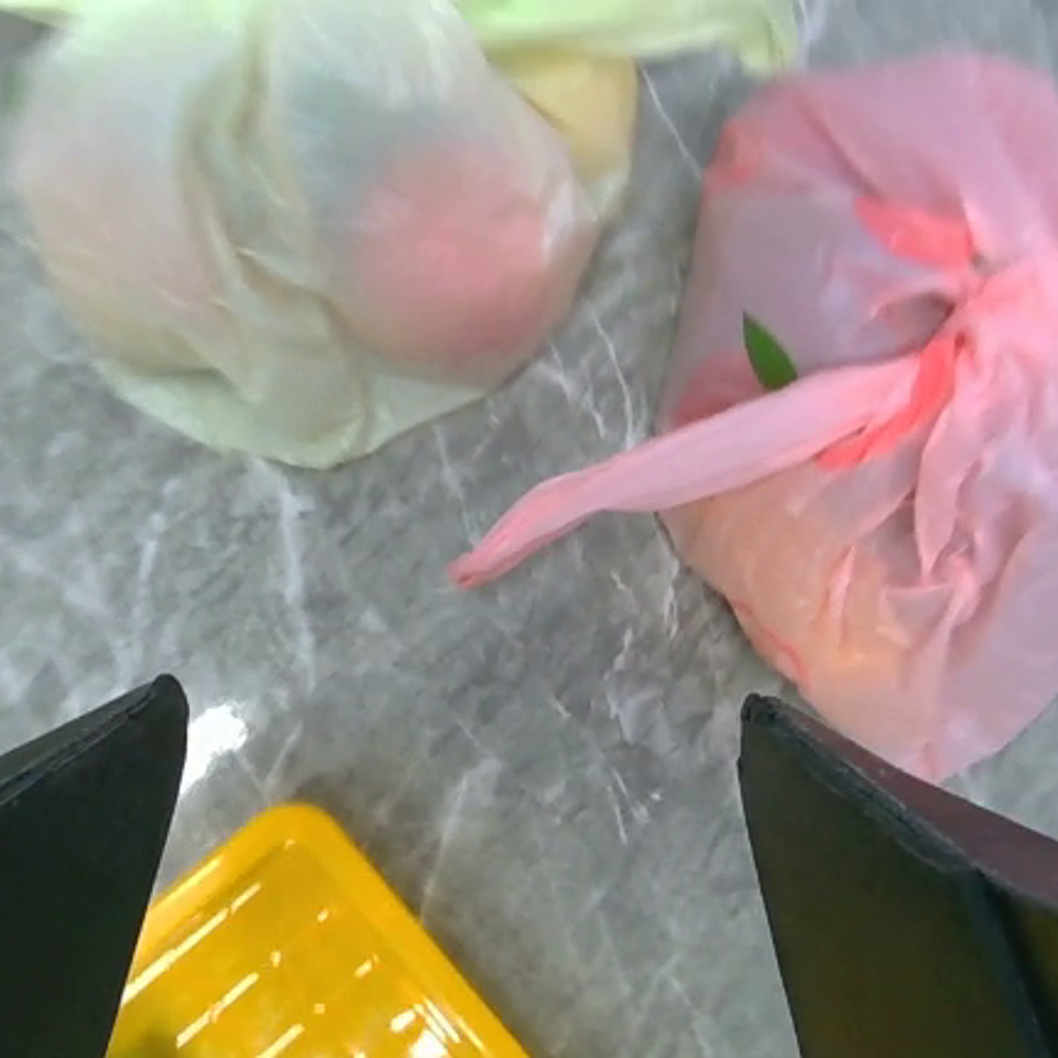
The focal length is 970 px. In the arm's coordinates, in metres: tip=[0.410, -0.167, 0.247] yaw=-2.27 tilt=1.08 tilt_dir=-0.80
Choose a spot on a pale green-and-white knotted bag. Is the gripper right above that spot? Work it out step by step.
Pale green-and-white knotted bag: pixel (308, 222)
Going straight down, the gripper lands at: (372, 753)
Error right in the image ≈ -0.033 m
Error up in the image ≈ 0.165 m
Image right, in the arm's axes = (cos(yaw), sin(yaw)) = (cos(-2.27), sin(-2.27)) = (-0.644, -0.765)
Image up, in the arm's axes = (-sin(yaw), cos(yaw)) = (0.765, -0.644)
Move = error right × image right + error up × image up = -0.033 × (-0.644, -0.765) + 0.165 × (0.765, -0.644) = (0.147, -0.081) m
New position = tip + move = (0.410, -0.167) + (0.147, -0.081) = (0.557, -0.248) m
Distance to move = √(0.147² + (-0.081)²) = 0.168 m
Lined up (within 0.02 m)? 0.168 ≥ 0.02, so no
